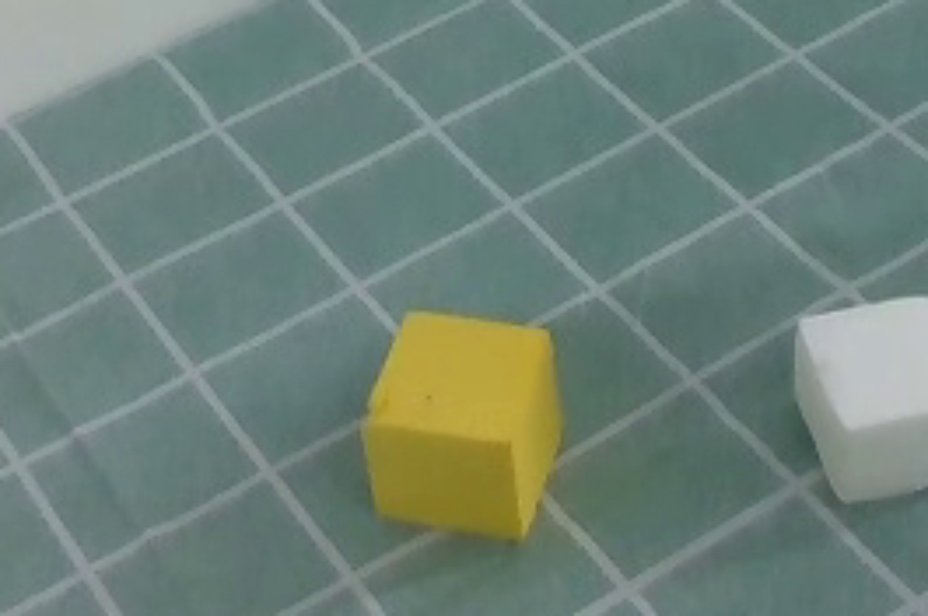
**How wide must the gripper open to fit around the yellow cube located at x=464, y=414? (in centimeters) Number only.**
4.6

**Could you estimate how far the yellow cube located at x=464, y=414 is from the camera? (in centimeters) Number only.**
47.9

